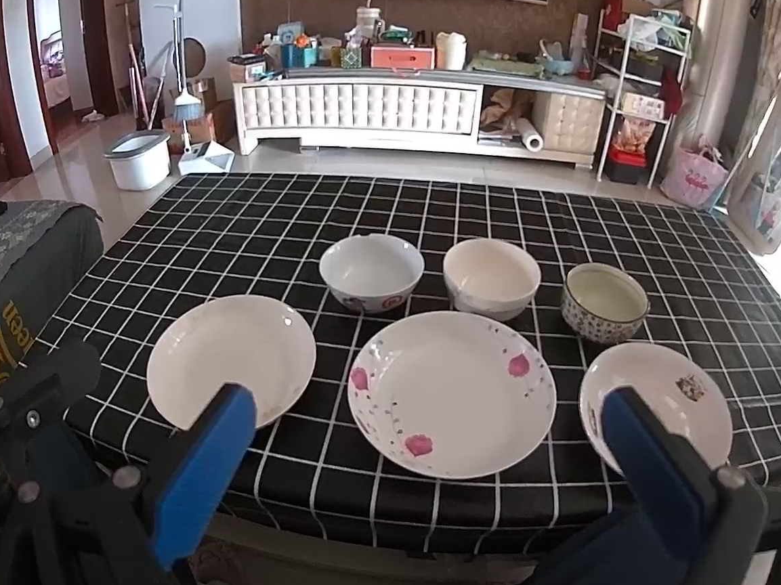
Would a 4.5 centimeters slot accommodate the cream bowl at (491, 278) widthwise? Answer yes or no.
No
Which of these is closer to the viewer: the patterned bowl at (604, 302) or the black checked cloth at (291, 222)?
The patterned bowl
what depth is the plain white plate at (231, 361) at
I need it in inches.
About 14.6 inches
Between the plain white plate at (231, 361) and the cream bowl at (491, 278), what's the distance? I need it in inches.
About 11.5 inches
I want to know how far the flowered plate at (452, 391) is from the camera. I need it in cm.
About 36.7 centimeters
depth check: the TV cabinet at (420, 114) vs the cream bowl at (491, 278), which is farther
The TV cabinet
